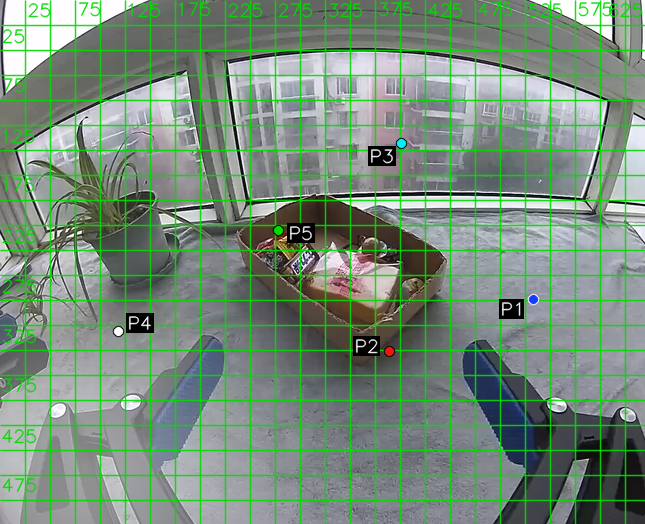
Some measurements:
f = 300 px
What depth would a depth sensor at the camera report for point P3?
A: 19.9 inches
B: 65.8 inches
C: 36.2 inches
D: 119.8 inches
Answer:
A
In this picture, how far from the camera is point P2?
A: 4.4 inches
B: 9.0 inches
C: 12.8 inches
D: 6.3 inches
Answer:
C
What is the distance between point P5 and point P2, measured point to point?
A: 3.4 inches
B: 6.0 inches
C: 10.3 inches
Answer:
C
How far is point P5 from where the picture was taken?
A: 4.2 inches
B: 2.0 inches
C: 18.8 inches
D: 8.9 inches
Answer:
C
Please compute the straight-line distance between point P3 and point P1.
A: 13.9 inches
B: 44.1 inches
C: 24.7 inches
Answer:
A
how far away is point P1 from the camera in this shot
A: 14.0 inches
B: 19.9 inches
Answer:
A
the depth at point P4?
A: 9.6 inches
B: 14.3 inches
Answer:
B
